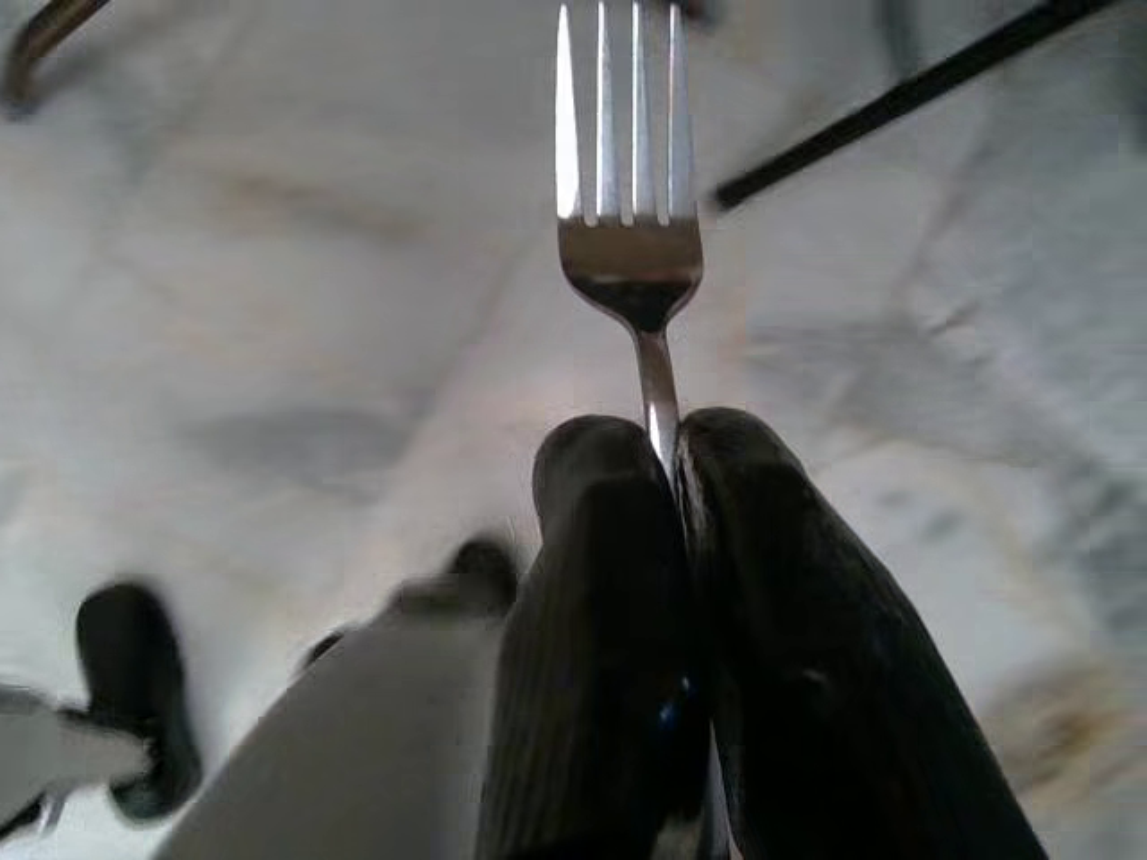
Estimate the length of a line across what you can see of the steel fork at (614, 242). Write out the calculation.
Real size ≈ 2.3 cm
Endpoints: (560, 245), (700, 238)
Size in pixels = √((700 − 560)² + (245 − 238)²) = 140 px
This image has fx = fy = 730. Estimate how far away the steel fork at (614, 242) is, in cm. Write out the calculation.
Depth = focal length × real size ÷ size in pixels = 730 × 2.3 ÷ 140 = 12.0 cm
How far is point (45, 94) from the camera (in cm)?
63.2
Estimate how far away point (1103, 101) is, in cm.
80.1
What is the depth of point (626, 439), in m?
0.090
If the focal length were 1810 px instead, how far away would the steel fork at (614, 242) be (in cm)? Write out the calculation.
Depth = focal length × real size ÷ size in pixels = 1810 × 2.3 ÷ 140 = 29.7 cm
